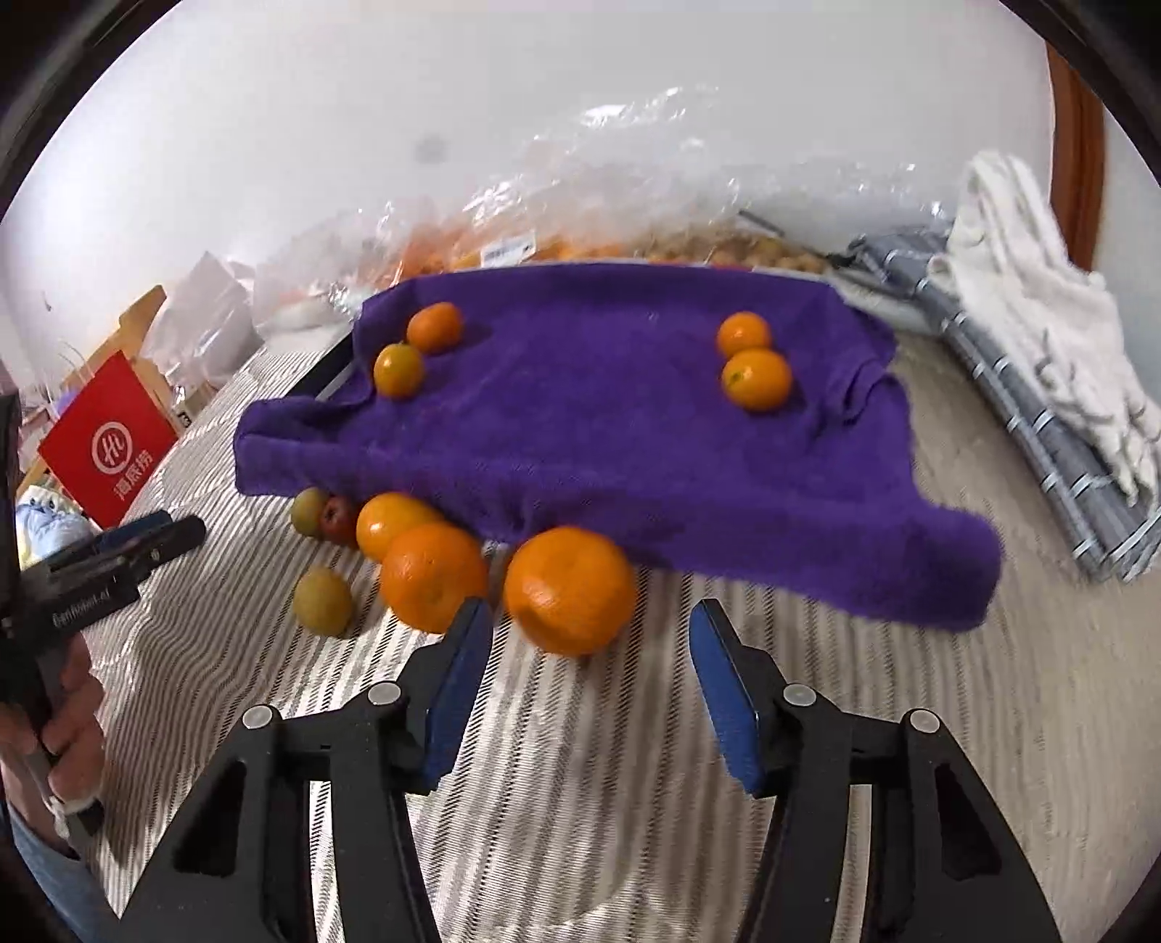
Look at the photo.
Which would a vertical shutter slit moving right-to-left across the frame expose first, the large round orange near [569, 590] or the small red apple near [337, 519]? The large round orange.
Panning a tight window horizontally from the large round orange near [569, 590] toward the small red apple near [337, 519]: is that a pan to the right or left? Left.
